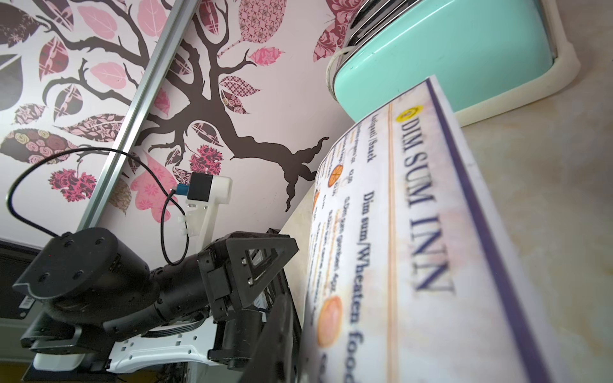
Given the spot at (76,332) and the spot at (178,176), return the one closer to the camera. the spot at (76,332)
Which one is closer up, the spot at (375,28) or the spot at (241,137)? the spot at (375,28)
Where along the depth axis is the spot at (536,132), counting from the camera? about 10.5 inches
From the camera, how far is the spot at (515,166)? about 10.6 inches
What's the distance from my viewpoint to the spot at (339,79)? about 13.7 inches
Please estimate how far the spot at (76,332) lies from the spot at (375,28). about 18.4 inches
